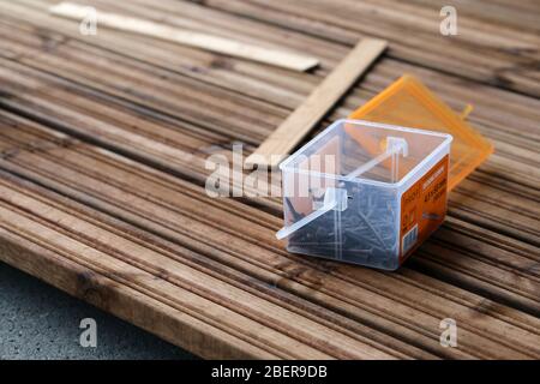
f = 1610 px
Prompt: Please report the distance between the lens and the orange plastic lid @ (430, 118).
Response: about 1.74 m

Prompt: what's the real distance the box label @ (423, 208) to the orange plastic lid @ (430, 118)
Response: about 0.18 m

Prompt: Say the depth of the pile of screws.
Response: about 1.56 m

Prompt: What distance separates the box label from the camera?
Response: about 1.58 m

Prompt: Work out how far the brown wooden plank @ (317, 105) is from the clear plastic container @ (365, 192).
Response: about 0.37 m

